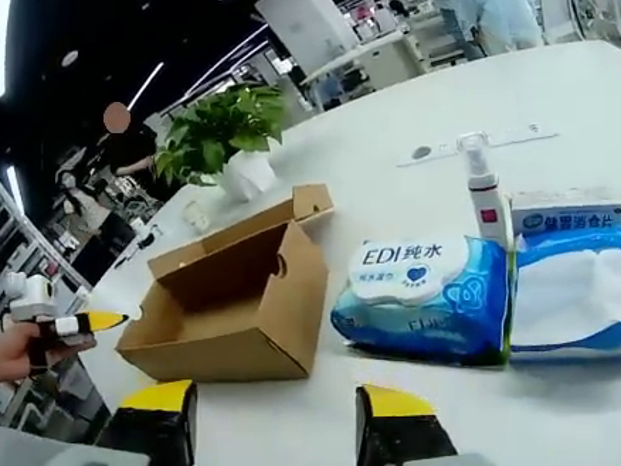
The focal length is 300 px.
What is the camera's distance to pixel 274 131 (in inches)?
29.20

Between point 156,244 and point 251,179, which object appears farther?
point 156,244

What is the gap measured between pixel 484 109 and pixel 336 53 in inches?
196.16

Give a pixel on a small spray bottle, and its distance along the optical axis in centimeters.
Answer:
[482, 196], 22.4 centimeters

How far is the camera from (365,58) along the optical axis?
275.4 centimetres

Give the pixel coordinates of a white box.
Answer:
(567, 213)

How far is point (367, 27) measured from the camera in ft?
14.699

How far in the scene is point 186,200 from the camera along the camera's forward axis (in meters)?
1.394

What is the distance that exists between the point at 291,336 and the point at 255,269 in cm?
15.9

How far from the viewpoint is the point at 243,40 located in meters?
4.709

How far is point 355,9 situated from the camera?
4555 mm

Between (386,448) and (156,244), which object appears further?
(156,244)

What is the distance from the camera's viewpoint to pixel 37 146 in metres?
2.734

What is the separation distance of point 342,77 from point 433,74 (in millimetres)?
3664

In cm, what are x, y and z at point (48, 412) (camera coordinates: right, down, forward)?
(-177.6, 124.6, 117.4)

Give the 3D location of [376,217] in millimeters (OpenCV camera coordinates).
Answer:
(94, -22, 421)

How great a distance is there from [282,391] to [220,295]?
22.3cm

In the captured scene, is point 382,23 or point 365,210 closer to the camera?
point 365,210

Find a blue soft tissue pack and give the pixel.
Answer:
[587,293]

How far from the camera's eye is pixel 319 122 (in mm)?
1072
